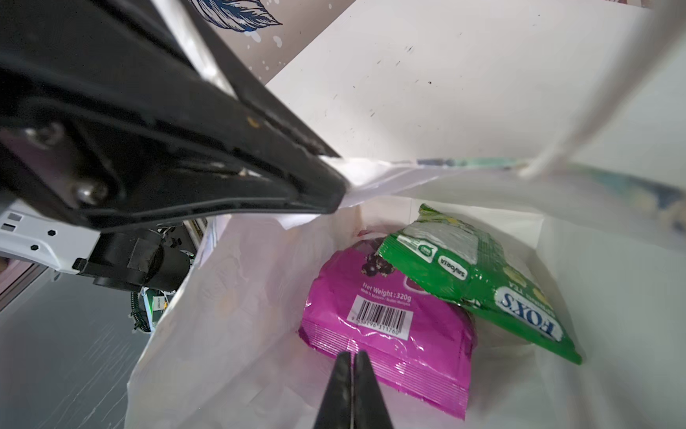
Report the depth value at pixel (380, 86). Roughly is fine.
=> The camera is 49cm from pixel (380, 86).
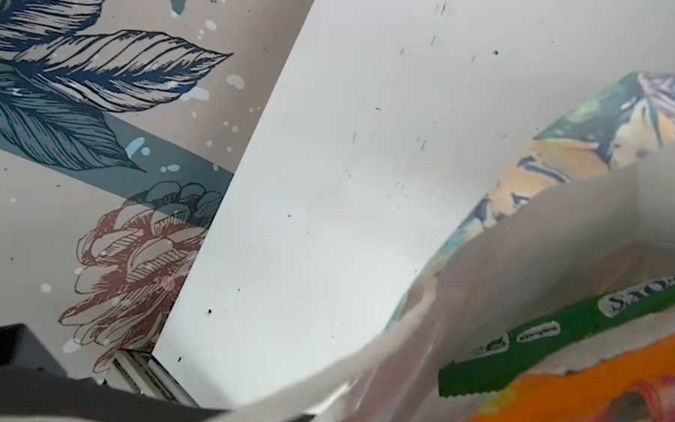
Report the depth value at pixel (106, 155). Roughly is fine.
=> The camera is 68cm from pixel (106, 155).
